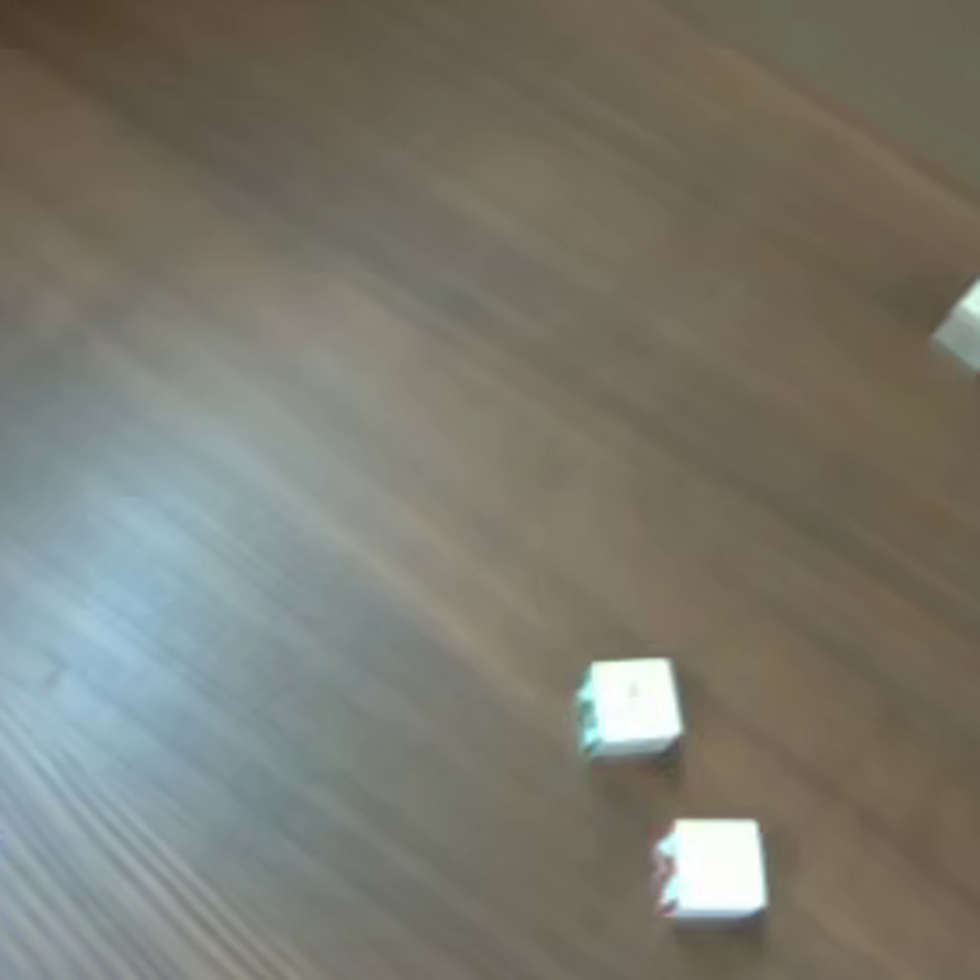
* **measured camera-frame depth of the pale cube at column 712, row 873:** 395 mm
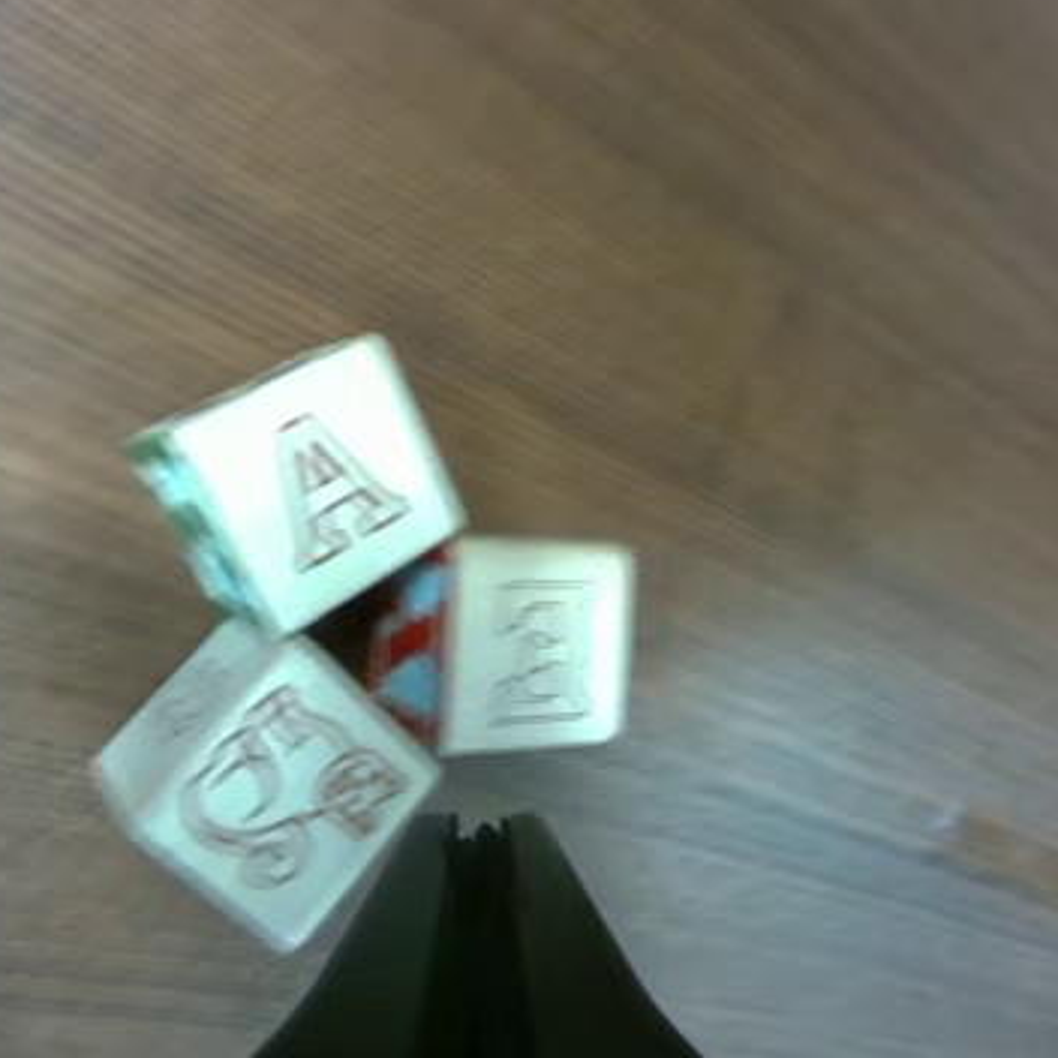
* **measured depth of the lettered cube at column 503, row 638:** 140 mm
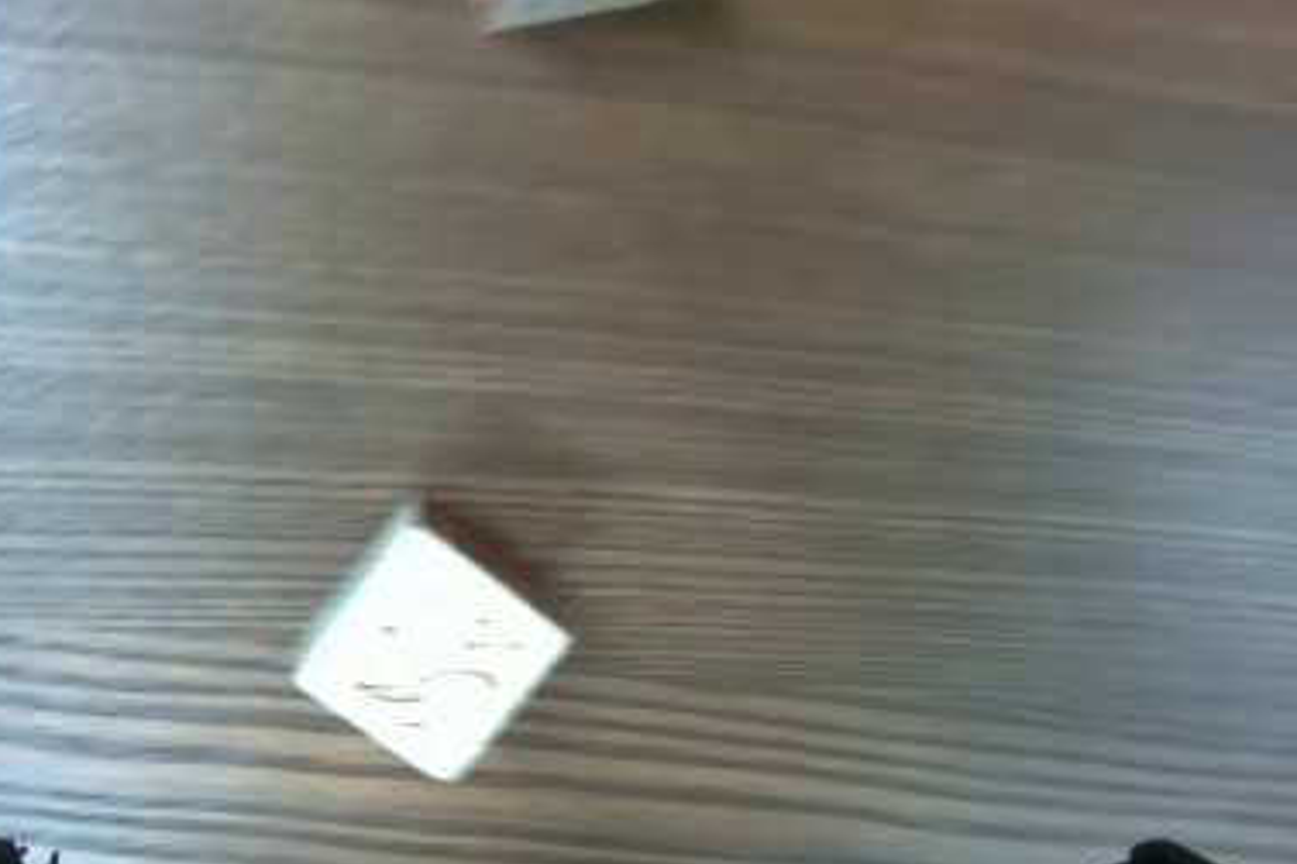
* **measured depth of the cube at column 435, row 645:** 168 mm
